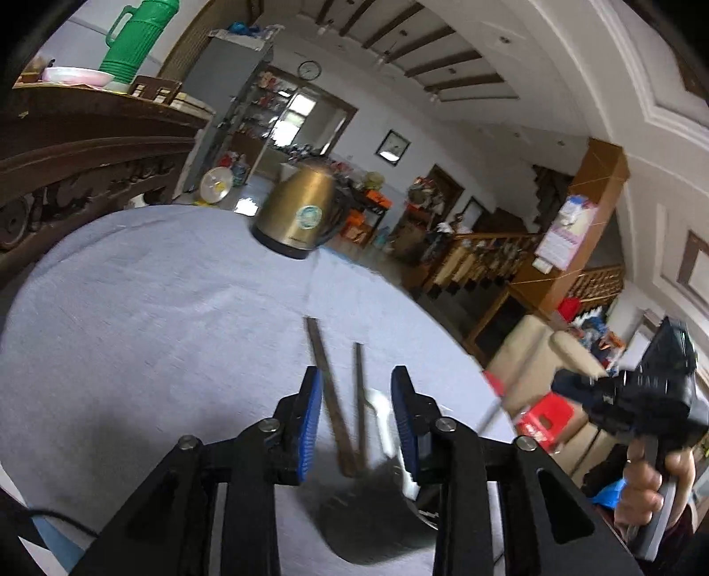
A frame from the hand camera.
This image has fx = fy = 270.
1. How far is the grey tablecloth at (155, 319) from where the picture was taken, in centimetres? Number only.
22.2
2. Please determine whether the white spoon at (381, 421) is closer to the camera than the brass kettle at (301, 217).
yep
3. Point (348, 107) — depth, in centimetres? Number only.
363.5
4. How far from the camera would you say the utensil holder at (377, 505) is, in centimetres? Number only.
18.5
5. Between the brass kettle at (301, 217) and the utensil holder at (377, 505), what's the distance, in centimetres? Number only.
53.0
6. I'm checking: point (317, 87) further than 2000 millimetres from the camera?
yep
